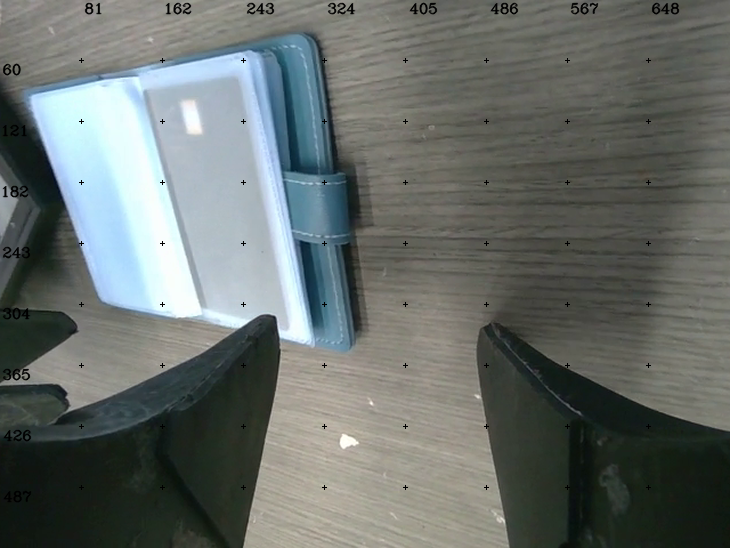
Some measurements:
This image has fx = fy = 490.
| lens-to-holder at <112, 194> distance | 8 in. |
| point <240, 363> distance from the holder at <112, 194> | 5 in. |
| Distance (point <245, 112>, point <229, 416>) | 4 in. |
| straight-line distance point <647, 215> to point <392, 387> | 4 in. |
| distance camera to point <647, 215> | 5 in. |
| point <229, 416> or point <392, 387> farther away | Point <392, 387>. |
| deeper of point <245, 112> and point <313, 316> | Point <313, 316>. |
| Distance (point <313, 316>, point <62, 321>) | 7 in. |
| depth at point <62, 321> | 11 in. |
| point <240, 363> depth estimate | 4 in. |
